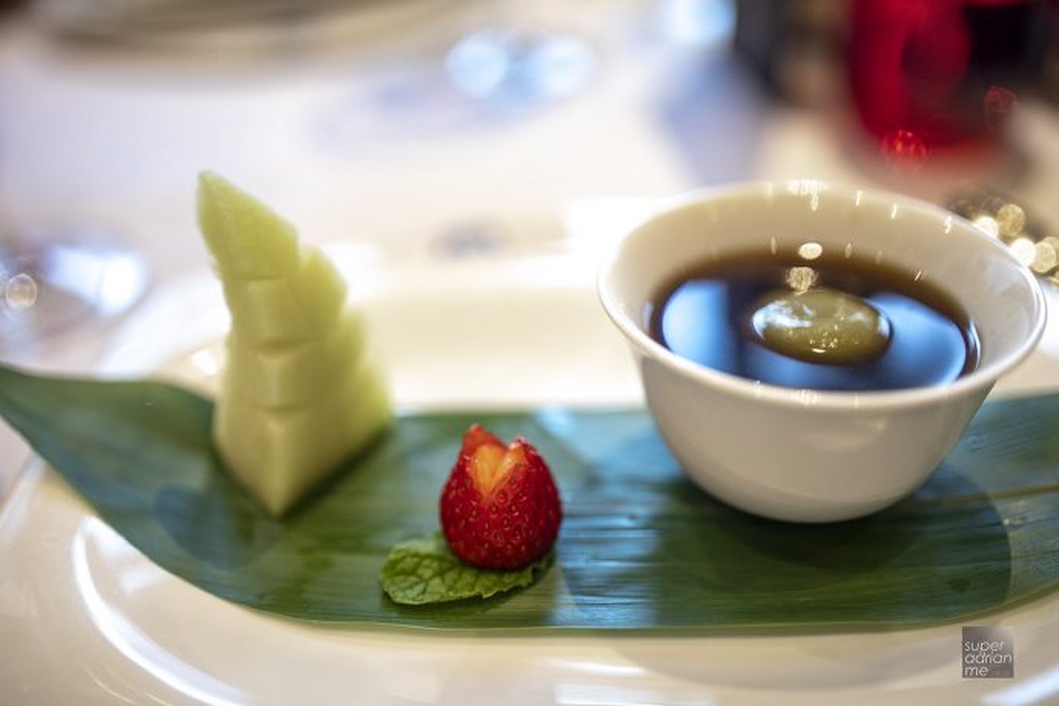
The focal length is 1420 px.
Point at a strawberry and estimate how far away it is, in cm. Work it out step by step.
Location: (499, 504)
Edge pixels: (484, 428), (511, 568)
Size in pixels = √((511 - 484)² + (568 - 428)²) = 143 px
True size ≈ 2.9 cm
Distance from the camera = focal length × true size / size in pixels = 1420 × 2.9 / 143 = 28.8 cm
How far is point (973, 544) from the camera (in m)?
0.290
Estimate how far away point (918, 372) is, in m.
0.291
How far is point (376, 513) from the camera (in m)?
0.312
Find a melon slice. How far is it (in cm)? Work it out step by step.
Location: (284, 353)
Edge pixels: (223, 178), (315, 485)
Size in pixels = √((315 - 223)² + (485 - 178)²) = 320 px
True size ≈ 7.1 cm
Distance from the camera = focal length × true size / size in pixels = 1420 × 7.1 / 320 = 31.5 cm
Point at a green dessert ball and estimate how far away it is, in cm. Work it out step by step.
Location: (820, 326)
Edge pixels: (751, 316), (889, 335)
Size in pixels = √((889 - 751)² + (335 - 316)²) = 139 px
True size ≈ 2.9 cm
Distance from the camera = focal length × true size / size in pixels = 1420 × 2.9 / 139 = 29.6 cm
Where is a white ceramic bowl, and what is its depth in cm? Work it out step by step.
Location: (817, 424)
Edge pixels: (639, 359), (1041, 332)
Size in pixels = √((1041 - 639)² + (359 - 332)²) = 403 px
True size ≈ 8.1 cm
Distance from the camera = focal length × true size / size in pixels = 1420 × 8.1 / 403 = 28.5 cm
